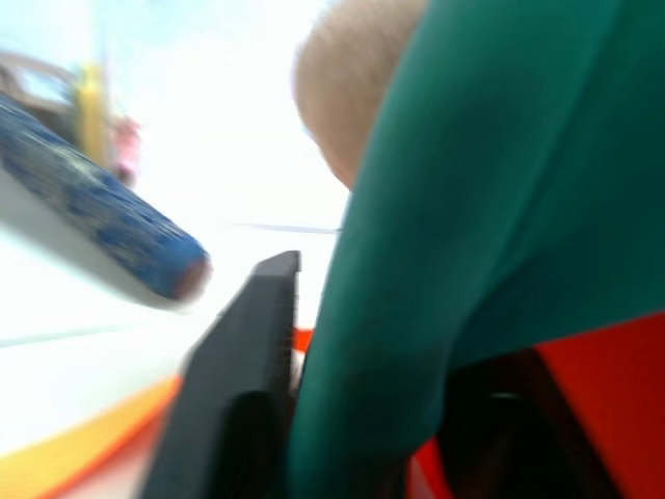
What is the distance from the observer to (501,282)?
5.6 centimetres

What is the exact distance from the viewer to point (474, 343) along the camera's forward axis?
61 mm

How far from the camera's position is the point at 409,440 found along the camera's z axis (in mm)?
55

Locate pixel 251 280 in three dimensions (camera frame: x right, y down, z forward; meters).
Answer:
(-0.014, 0.006, 0.076)

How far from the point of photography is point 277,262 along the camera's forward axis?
0.085 metres

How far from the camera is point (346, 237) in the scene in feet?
0.179

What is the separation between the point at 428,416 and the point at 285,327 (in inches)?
0.99

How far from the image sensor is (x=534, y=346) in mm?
63

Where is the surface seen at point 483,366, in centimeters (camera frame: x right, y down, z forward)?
(2.4, 1.8, 6.2)

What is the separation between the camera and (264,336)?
0.062 meters

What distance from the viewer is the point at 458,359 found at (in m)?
0.061

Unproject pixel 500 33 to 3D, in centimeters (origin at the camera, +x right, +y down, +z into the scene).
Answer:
(1.8, -2.3, 4.3)

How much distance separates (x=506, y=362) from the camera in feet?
0.203

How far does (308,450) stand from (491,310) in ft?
0.106
